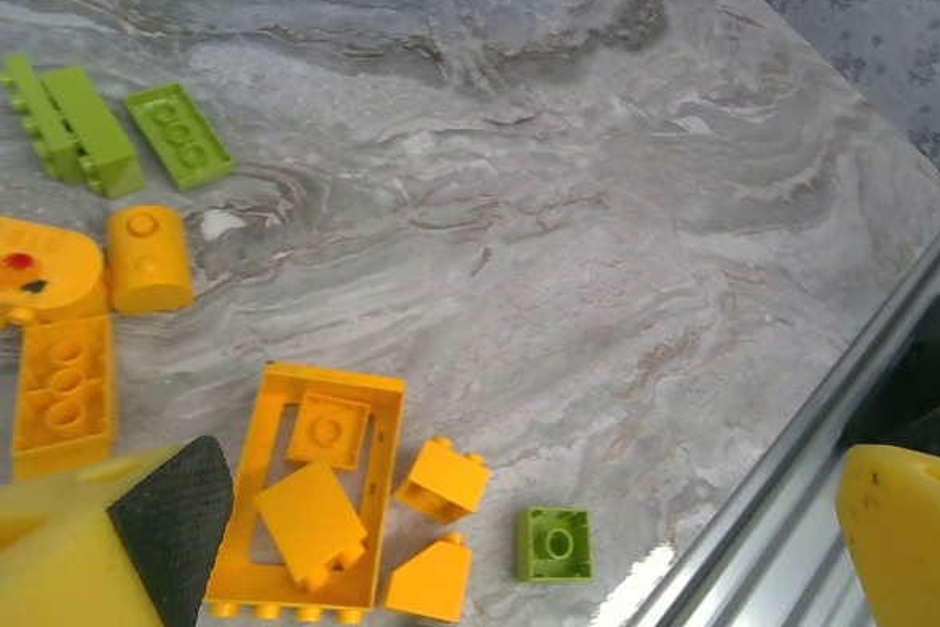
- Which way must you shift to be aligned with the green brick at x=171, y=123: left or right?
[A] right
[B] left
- [B] left
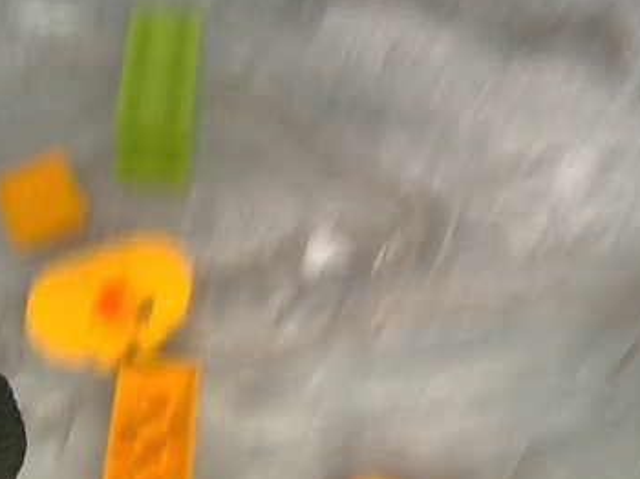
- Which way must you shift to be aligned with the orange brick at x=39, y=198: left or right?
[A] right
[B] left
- [B] left
